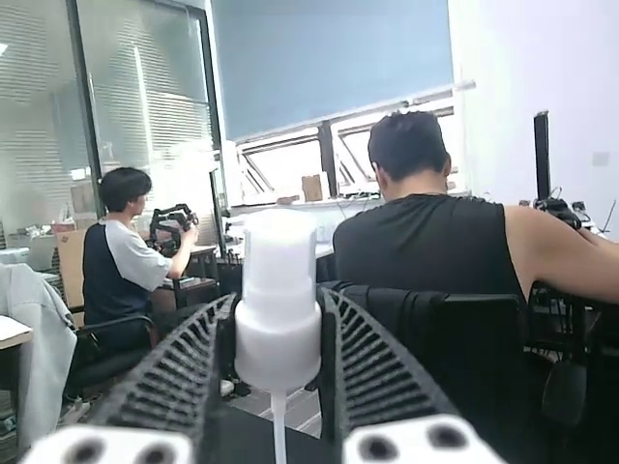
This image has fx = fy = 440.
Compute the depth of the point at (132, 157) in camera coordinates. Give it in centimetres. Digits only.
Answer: 307.9
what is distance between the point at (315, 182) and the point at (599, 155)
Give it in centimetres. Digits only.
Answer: 151.1
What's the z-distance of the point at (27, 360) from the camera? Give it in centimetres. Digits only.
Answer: 135.3
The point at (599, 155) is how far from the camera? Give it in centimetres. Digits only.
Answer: 187.9
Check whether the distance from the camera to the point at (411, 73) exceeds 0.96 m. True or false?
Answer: true
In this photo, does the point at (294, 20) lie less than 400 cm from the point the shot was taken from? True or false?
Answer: true
